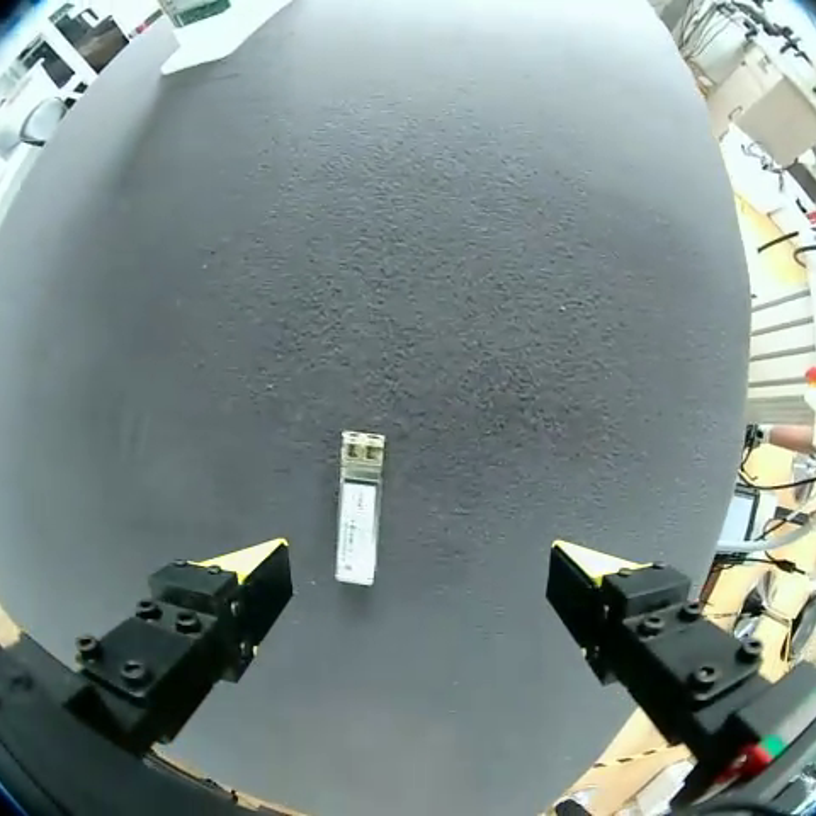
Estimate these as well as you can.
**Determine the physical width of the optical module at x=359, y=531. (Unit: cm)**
approx. 1.4 centimeters

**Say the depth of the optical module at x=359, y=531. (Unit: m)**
approx. 0.120 meters

